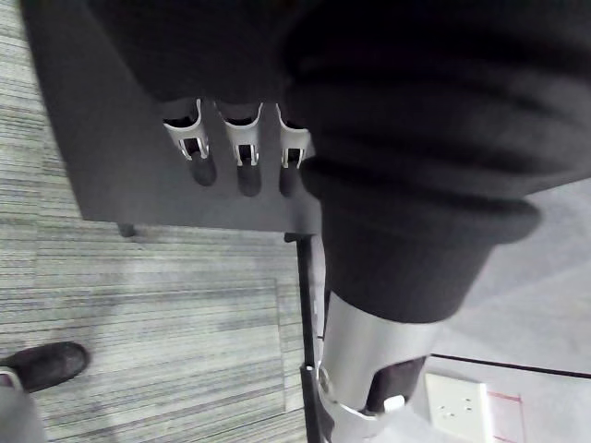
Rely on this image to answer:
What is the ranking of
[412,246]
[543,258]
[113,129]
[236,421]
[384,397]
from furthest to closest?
[236,421] > [543,258] > [113,129] > [384,397] > [412,246]

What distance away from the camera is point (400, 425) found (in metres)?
0.548

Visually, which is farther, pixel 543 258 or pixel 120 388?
pixel 120 388

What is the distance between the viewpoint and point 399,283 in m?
0.064

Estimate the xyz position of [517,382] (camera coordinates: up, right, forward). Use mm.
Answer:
(-216, 300, 388)

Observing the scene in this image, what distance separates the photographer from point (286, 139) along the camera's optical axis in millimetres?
138

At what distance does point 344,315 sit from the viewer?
7.4cm

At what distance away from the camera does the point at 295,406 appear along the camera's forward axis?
72.5 centimetres

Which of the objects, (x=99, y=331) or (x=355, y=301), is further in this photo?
(x=99, y=331)

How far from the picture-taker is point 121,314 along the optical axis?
55.0 centimetres

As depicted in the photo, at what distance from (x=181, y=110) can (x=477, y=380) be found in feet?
1.747

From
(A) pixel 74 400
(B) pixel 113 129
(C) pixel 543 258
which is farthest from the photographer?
(A) pixel 74 400

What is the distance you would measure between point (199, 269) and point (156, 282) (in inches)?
3.56

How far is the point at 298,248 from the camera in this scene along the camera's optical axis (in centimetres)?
80.7

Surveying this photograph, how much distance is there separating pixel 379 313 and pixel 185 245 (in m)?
0.636

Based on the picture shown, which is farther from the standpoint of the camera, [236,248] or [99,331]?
[236,248]

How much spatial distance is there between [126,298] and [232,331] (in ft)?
0.775

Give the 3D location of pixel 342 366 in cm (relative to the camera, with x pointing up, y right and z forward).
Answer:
(-3.8, 1.1, 7.7)

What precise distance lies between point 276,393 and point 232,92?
2.538 ft

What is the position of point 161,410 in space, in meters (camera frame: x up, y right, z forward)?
(-0.367, -0.287, 0.562)

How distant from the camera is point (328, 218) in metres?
0.068

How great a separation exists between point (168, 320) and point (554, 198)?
69.5 centimetres

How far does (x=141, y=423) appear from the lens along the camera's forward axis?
54.1 cm
